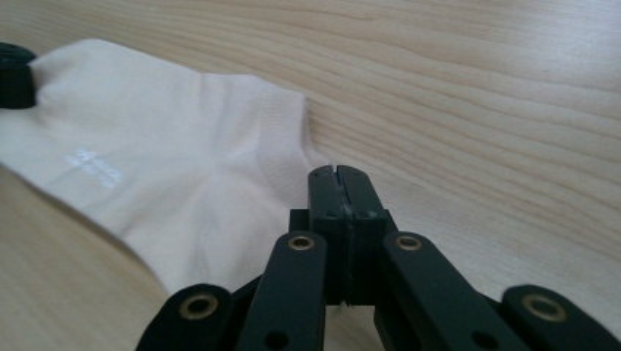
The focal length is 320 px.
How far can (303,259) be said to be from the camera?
6.7 centimetres

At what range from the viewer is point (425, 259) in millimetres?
67

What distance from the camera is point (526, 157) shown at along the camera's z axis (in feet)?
0.40

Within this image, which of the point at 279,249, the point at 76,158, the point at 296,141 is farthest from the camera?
the point at 76,158

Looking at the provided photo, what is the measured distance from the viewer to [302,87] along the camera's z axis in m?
0.16

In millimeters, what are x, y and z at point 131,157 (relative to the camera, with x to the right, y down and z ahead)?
(-81, -9, 144)

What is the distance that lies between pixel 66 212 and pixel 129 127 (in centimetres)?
5.1

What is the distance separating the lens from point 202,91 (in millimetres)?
153

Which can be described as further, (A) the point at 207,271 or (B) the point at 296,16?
(B) the point at 296,16

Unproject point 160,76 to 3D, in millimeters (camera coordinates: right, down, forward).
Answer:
(-77, -52, 165)

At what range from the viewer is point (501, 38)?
0.491 feet

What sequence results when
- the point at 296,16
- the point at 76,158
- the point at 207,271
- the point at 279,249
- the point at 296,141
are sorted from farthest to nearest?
1. the point at 296,16
2. the point at 76,158
3. the point at 296,141
4. the point at 207,271
5. the point at 279,249

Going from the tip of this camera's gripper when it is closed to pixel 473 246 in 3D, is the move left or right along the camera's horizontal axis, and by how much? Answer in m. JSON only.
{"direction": "right", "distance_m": 0.048}

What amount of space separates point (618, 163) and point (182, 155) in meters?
0.17

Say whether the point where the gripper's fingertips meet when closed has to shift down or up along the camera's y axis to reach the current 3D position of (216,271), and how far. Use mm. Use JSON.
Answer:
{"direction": "down", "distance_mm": 21}

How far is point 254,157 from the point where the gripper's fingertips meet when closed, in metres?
0.03

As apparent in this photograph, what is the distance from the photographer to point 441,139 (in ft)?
0.43

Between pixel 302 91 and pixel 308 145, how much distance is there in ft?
0.14

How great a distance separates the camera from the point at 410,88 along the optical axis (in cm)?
14.7

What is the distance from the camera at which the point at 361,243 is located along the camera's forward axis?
0.249ft

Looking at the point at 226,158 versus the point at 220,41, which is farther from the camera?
the point at 220,41

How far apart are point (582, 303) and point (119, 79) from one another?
216 millimetres

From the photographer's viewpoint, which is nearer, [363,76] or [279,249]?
[279,249]

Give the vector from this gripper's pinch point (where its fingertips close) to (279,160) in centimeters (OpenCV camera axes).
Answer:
(-2.0, -1.4, 0.3)

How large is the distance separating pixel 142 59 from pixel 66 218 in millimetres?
90

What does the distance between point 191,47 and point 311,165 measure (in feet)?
0.44

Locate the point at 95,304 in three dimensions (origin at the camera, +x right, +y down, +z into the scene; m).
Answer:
(-0.087, 0.052, 0.128)
